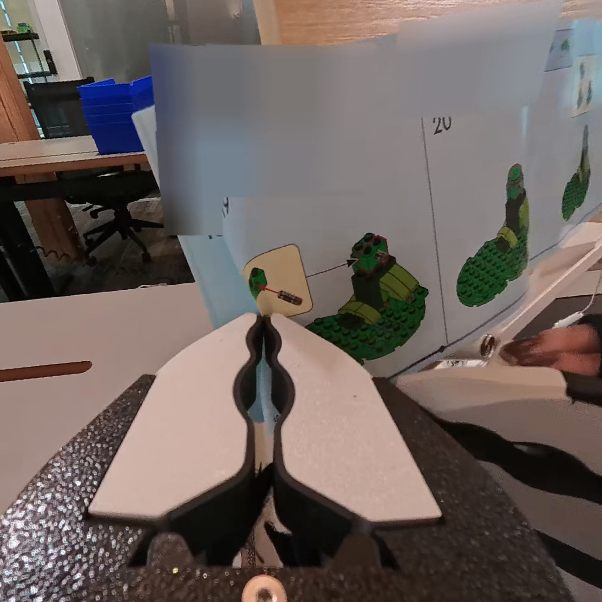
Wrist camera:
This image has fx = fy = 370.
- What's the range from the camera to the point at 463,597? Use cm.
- 5 centimeters
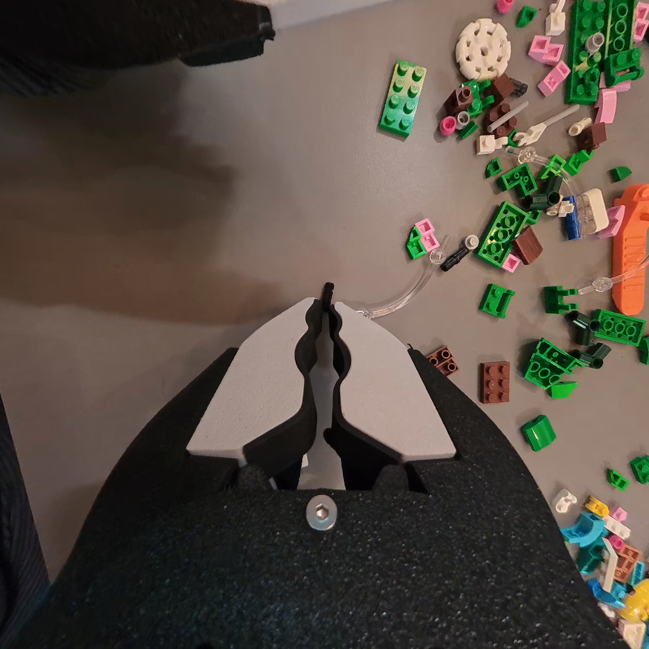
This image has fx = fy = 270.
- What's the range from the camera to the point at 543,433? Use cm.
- 16 centimeters
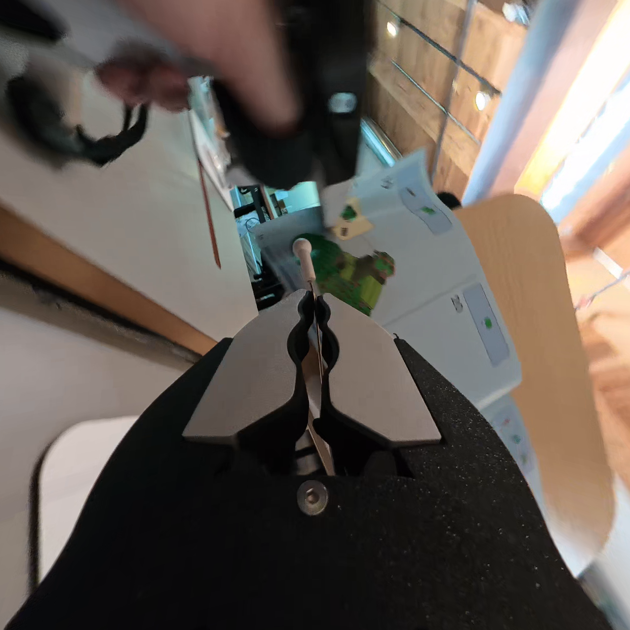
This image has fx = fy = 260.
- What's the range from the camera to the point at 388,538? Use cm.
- 4 centimeters
